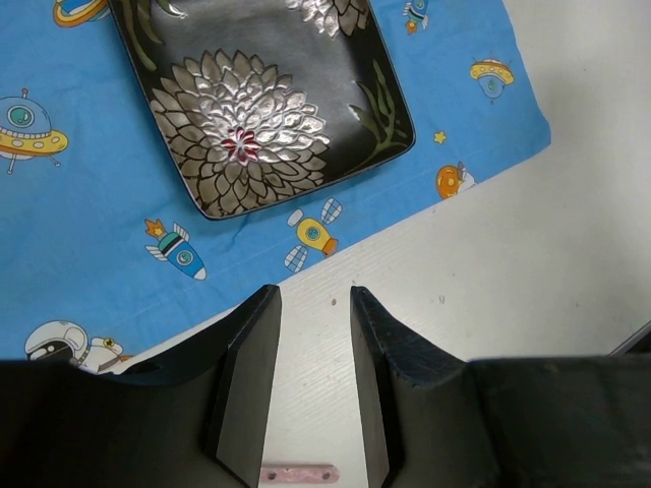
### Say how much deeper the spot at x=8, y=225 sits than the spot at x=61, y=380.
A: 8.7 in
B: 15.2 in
A

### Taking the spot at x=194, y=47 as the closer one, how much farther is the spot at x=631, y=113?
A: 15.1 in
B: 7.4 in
B

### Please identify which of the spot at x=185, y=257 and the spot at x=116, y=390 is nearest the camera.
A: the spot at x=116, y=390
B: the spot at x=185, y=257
A

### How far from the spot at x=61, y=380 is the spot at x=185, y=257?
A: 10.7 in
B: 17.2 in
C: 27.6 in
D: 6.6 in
A

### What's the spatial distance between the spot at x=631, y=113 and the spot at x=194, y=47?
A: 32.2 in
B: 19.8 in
B

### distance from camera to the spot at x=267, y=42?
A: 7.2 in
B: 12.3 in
B

